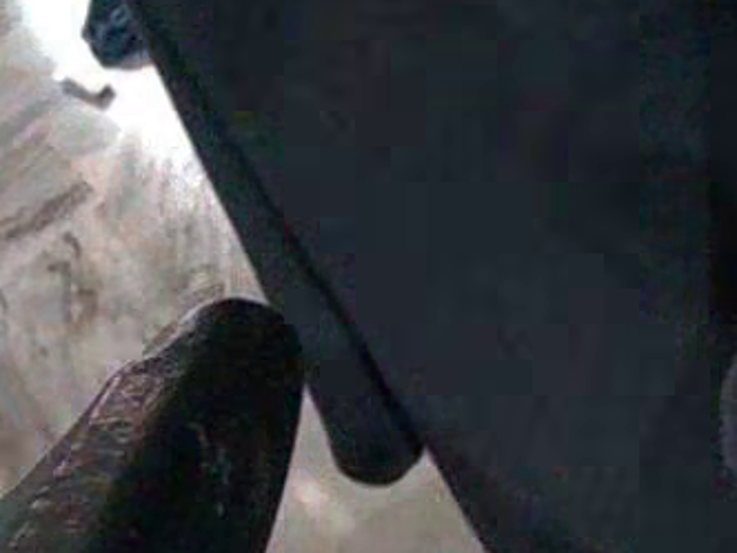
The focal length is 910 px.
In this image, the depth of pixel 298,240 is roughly 30.4 cm.
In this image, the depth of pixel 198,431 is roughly 7.5 cm.
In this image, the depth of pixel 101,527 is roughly 6.4 cm.
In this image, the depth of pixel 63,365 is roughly 113.1 cm.
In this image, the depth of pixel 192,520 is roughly 7.2 cm.
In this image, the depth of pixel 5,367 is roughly 117.3 cm.
